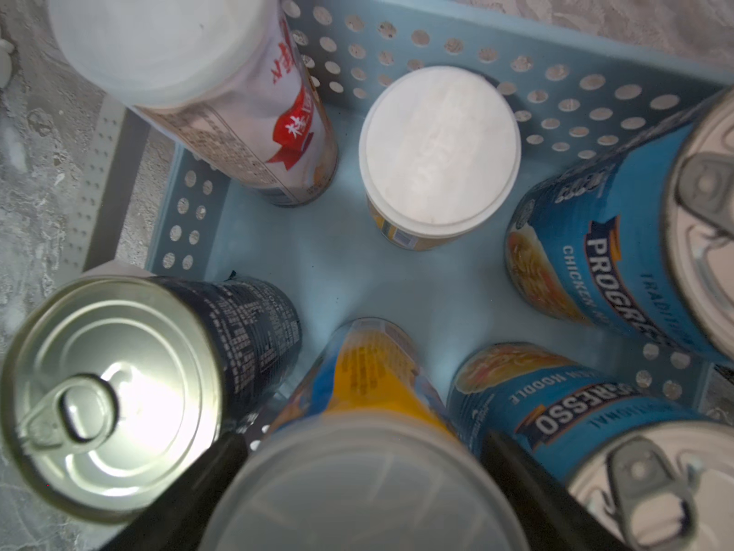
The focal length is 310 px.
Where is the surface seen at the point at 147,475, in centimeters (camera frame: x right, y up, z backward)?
(-6.8, -5.8, -9.7)

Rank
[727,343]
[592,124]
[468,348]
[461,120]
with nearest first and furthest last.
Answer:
[727,343], [461,120], [592,124], [468,348]

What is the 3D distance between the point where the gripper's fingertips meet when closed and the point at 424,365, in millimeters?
109

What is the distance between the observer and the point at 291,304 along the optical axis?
0.20 metres

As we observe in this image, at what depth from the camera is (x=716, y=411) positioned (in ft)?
0.62

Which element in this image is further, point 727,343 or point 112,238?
point 112,238

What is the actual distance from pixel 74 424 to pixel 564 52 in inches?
8.58

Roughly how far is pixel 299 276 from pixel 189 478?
0.14 meters

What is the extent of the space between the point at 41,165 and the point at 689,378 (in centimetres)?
41.3

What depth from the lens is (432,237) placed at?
13.2 centimetres

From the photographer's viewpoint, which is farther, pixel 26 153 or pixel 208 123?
pixel 26 153

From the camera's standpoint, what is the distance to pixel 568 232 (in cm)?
13.0

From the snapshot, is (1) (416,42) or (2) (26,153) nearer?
(1) (416,42)

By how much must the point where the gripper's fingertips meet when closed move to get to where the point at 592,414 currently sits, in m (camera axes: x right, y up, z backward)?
(0.073, 0.007, -0.005)

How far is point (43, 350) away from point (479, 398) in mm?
170

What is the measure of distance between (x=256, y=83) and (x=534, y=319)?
19.1cm

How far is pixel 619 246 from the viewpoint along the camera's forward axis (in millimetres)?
104

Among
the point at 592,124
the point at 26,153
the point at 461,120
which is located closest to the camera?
the point at 461,120

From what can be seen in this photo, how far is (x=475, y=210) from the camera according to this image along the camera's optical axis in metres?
0.12

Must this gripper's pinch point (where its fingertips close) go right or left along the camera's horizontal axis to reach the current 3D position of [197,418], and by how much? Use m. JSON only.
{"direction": "left", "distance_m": 0.055}

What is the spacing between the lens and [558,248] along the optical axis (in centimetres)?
13.7

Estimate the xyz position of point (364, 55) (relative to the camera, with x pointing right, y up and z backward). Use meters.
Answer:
(-0.001, 0.103, -0.153)

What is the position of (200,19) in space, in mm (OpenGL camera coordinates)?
(-46, 67, -86)

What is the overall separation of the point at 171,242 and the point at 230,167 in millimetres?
63

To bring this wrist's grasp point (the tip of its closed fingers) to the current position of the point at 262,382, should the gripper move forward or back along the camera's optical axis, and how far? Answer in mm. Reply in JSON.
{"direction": "forward", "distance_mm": 38}

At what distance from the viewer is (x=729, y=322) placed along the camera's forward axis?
8.7 centimetres

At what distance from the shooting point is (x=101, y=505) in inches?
3.79
